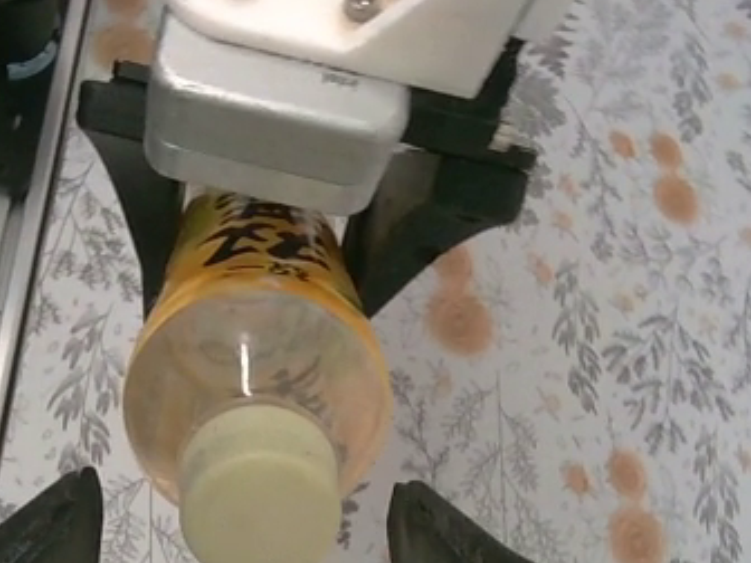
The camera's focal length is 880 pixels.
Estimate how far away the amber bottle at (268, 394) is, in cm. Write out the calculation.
Real size ≈ 6.0 cm
Edges: (134, 345), (384, 437)
Size in pixels = sqrt((384 - 134)^2 + (437 - 345)^2) = 266 px
Depth = focal length * real size / size in pixels = 880 * 6.0 / 266 = 19.8 cm
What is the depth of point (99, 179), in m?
0.510
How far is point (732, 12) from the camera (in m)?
0.723
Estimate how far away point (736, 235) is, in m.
0.644
